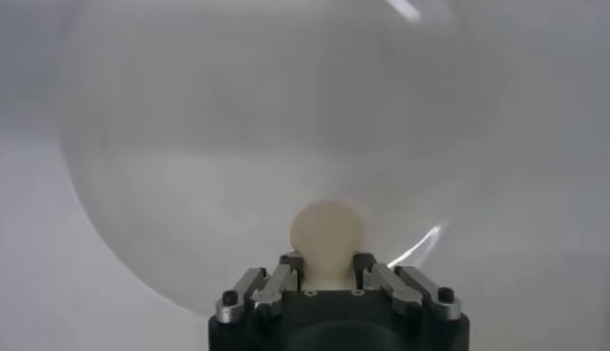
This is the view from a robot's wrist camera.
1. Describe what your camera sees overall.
A black and silver gripper reaches in from the bottom of the view, with a pale, cream-coloured object with a rounded top between its jaws. Behind it is a large, round, whitish dish or plate with shiny highlights, on a pale surface. The picture is rather dim and blurry.
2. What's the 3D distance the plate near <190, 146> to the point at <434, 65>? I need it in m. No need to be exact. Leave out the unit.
0.21
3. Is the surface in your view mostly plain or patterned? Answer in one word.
Plain
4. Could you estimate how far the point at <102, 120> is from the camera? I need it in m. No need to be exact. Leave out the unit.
0.25
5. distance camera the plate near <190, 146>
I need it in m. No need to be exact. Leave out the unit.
0.26
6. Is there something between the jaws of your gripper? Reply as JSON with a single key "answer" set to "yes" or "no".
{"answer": "yes"}
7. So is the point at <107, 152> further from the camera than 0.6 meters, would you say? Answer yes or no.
no
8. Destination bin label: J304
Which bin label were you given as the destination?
Bin J304
